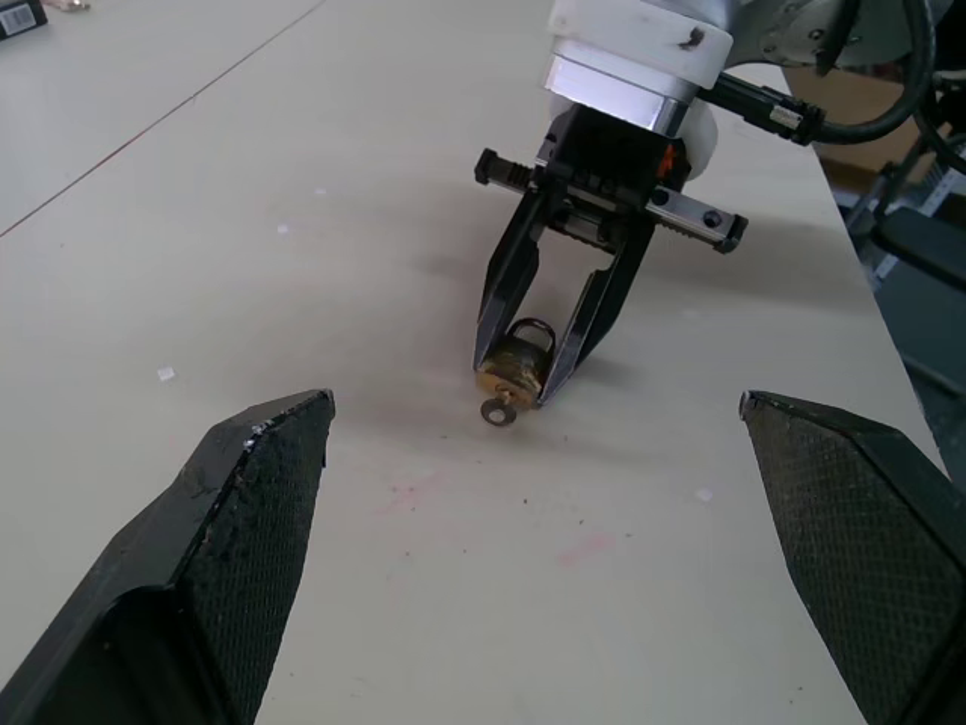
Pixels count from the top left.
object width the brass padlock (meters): 0.022
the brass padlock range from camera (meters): 0.203
